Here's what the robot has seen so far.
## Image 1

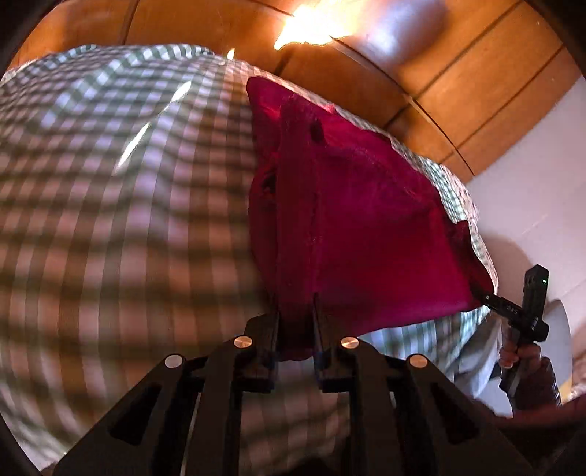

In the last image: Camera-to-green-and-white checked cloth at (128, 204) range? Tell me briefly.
Approximately 12.2 cm.
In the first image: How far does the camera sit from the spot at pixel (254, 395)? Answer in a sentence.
That's 11.0 cm.
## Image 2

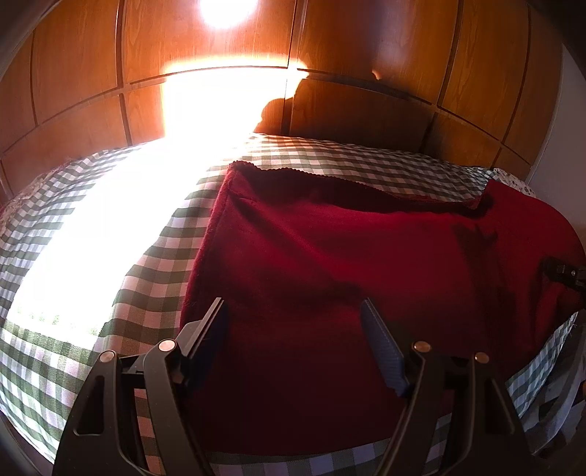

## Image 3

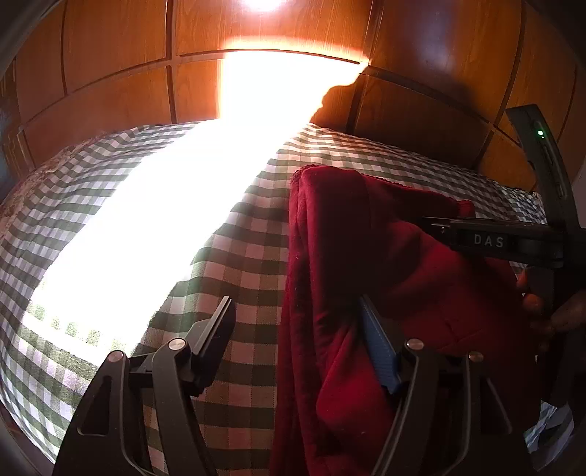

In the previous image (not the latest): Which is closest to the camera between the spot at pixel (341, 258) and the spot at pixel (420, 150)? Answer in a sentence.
The nearer one is the spot at pixel (341, 258).
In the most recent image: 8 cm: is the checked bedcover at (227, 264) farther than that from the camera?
yes
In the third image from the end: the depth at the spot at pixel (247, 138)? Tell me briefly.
Around 21.6 cm.
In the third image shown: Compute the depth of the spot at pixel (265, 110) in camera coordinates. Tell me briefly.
Looks like 45.3 cm.
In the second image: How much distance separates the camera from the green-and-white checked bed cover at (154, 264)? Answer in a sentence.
The depth is 19.4 cm.
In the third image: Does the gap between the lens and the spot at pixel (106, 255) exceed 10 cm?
yes
